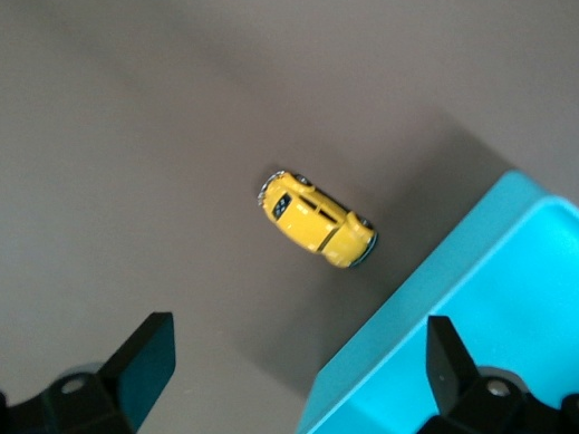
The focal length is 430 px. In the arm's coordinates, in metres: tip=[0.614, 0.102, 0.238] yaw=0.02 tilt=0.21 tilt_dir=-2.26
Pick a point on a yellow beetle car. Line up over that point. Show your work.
Yellow beetle car: pixel (314, 221)
Spot straight below the gripper: (355, 160)
Error right in the image ~ -0.033 m
Error up in the image ~ -0.046 m
Image right, in the arm's axes = (cos(yaw), sin(yaw)) = (cos(0.02), sin(0.02)) = (1.000, 0.020)
Image up, in the arm's axes = (-sin(yaw), cos(yaw)) = (-0.020, 1.000)
Move = error right * image right + error up * image up = -0.033 * (1.000, 0.020) + (-0.046) * (-0.020, 1.000) = (-0.032, -0.047) m
New position = tip + move = (0.614, 0.102) + (-0.032, -0.047) = (0.582, 0.055) m
Length of the move = sqrt((-0.032)**2 + (-0.047)**2) = 0.057 m
Already lined up (within 0.02 m)? 0.057 >= 0.02, so no
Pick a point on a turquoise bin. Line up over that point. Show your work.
Turquoise bin: pixel (551, 302)
Spot straight below the gripper: (355, 160)
Error right in the image ~ 0.187 m
Error up in the image ~ -0.132 m
Image right, in the arm's axes = (cos(yaw), sin(yaw)) = (cos(0.02), sin(0.02)) = (1.000, 0.020)
Image up, in the arm's axes = (-sin(yaw), cos(yaw)) = (-0.020, 1.000)
Move = error right * image right + error up * image up = 0.187 * (1.000, 0.020) + (-0.132) * (-0.020, 1.000) = (0.190, -0.128) m
New position = tip + move = (0.614, 0.102) + (0.190, -0.128) = (0.804, -0.026) m
Length of the move = sqrt(0.190**2 + (-0.128)**2) = 0.229 m
Already lined up (within 0.02 m)? 0.229 >= 0.02, so no
